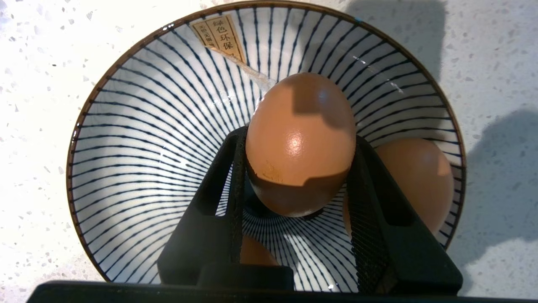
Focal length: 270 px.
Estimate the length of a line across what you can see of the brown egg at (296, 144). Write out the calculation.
Real size ≈ 4.3 cm
Edge pixels: (246, 144), (355, 144)
Size in pixels = 355 - 246 = 109 px
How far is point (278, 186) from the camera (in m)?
0.101
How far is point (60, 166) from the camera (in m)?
0.149
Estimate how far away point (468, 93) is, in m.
0.141
